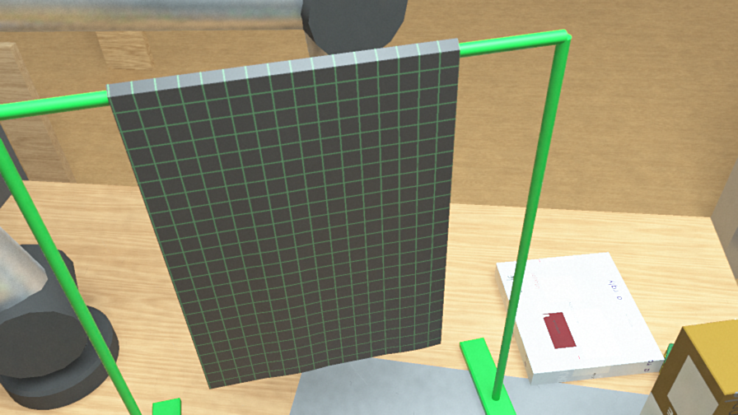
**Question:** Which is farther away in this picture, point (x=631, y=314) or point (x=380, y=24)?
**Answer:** point (x=631, y=314)

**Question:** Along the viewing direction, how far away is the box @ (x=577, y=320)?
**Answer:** approximately 29.7 in

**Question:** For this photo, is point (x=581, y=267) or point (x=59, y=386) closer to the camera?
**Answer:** point (x=59, y=386)

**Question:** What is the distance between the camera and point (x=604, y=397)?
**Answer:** approximately 27.9 in

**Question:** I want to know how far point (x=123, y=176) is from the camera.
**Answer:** approximately 96.4 in

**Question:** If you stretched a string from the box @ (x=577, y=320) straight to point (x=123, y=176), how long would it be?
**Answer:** approximately 82.0 in

